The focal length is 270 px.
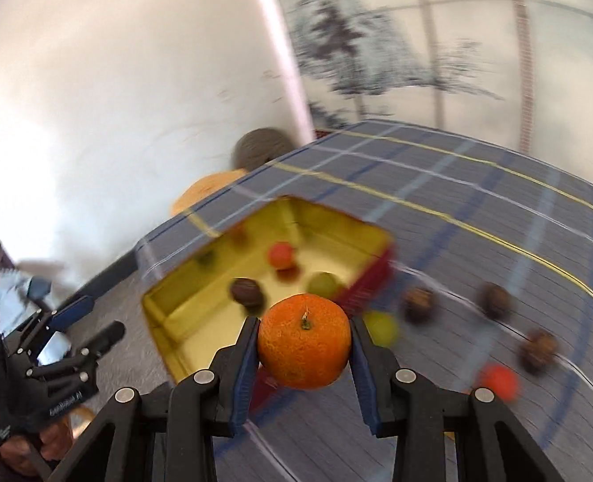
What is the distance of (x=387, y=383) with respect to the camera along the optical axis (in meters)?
0.069

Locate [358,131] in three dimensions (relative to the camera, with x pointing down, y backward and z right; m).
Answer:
(-0.287, -0.657, 0.159)

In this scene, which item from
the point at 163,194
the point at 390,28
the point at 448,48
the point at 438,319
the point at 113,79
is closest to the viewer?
the point at 438,319

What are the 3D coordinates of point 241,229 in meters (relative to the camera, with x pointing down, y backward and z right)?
(-0.014, -0.341, -0.069)

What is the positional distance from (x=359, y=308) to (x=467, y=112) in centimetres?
100.4

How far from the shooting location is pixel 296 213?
1.207 ft

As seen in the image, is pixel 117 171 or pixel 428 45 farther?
pixel 117 171

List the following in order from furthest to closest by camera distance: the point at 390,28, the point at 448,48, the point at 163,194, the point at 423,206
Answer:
the point at 163,194
the point at 390,28
the point at 448,48
the point at 423,206

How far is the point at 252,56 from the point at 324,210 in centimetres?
165.7

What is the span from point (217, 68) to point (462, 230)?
1.659 m

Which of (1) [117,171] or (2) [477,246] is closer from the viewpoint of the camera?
(2) [477,246]

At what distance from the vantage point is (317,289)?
0.246 metres

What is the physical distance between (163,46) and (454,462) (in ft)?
6.106

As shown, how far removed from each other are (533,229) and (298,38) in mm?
1667

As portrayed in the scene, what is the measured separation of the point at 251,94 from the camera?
1579mm

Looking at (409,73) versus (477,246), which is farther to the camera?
(409,73)

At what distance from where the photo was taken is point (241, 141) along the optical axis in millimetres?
1638

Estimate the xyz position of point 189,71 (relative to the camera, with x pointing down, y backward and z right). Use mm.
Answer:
(-1009, -1302, -637)

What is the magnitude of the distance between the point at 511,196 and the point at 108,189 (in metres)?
1.787

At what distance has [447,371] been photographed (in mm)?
177

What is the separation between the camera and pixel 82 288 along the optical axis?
55.56 inches

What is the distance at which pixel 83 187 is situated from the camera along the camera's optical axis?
1.230 metres

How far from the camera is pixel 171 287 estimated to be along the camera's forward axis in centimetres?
29.9
